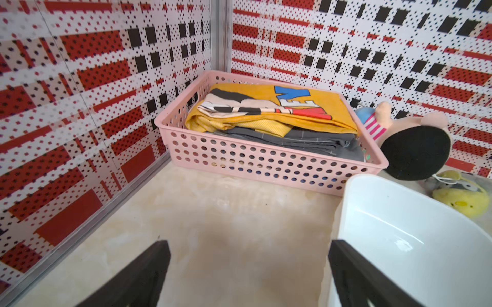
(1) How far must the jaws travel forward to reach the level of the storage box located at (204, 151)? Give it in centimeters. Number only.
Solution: 18.0
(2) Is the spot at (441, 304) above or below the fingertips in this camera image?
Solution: Below
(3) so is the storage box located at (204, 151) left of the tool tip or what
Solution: Yes
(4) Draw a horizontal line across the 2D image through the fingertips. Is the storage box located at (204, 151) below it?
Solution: No
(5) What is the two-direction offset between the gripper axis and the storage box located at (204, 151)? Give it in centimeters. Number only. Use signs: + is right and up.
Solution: (-6.9, -3.5)
